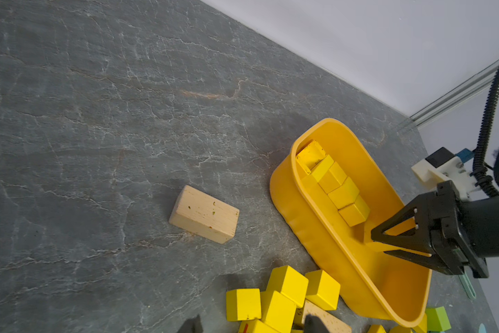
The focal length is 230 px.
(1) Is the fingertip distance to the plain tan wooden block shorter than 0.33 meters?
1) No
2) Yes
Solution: 2
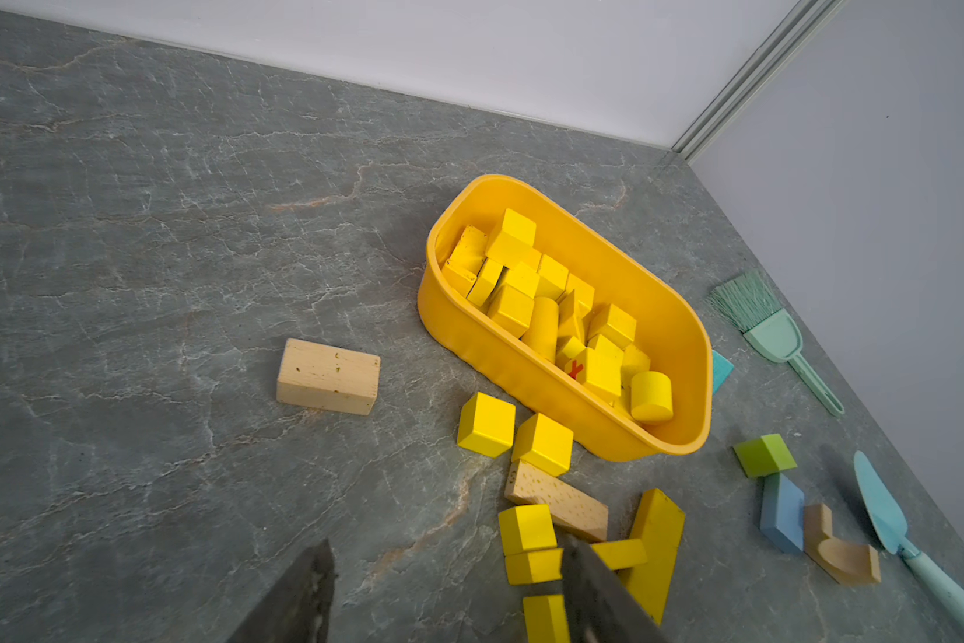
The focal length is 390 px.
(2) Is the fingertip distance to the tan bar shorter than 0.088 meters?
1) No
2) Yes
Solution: 1
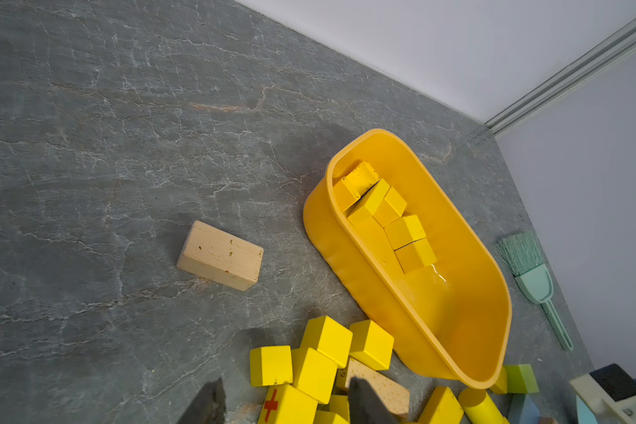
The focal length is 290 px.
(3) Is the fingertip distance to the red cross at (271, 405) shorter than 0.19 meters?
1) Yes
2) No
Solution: 1
